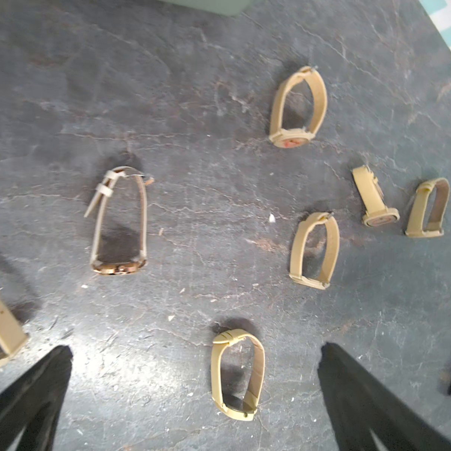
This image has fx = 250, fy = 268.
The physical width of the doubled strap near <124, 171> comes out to 0.036 metres.
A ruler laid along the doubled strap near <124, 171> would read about 0.071 metres.
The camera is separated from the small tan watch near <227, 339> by 0.252 metres.
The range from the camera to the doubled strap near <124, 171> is 0.175 metres.
